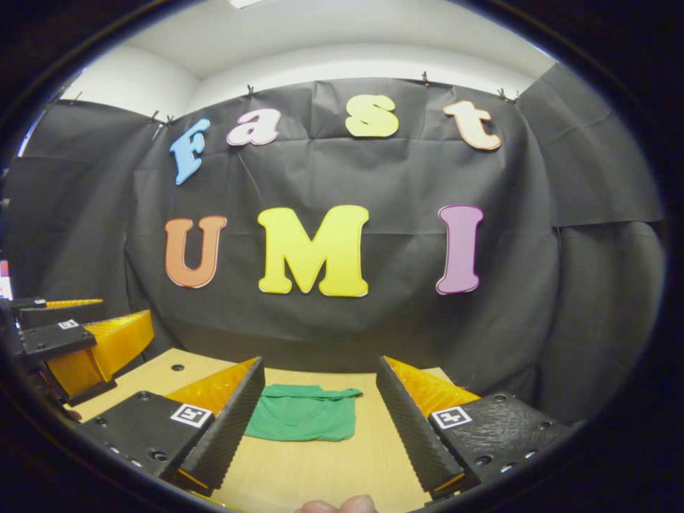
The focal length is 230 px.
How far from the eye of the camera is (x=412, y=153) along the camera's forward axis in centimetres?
73.3

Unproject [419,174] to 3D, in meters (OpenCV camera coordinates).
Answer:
(0.275, -0.327, 0.720)

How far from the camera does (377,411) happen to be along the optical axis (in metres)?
0.501

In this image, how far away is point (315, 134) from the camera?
765 mm

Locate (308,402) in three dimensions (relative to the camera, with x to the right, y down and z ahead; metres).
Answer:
(-0.087, 0.485, 0.535)

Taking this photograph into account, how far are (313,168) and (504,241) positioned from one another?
2.439 ft

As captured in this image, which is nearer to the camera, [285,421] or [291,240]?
[285,421]

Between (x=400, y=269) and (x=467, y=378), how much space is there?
21.92 inches

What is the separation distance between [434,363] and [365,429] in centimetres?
42.3

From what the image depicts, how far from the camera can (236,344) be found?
2.292 ft

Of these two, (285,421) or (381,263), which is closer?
(285,421)

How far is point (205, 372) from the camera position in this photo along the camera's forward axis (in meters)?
0.604

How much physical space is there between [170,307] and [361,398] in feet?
2.653

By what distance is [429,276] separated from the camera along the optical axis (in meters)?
0.673

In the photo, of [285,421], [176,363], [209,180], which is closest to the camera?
[285,421]

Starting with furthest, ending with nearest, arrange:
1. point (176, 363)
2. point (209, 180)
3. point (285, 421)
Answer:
point (209, 180), point (176, 363), point (285, 421)

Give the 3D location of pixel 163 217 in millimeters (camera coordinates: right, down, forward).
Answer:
(-762, -200, 745)

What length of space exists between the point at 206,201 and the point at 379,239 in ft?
2.184

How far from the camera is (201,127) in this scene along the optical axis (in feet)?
2.667

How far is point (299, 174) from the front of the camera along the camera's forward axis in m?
0.738

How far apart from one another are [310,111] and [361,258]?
0.735 m

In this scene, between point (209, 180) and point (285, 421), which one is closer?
point (285, 421)

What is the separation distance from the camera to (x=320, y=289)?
694mm
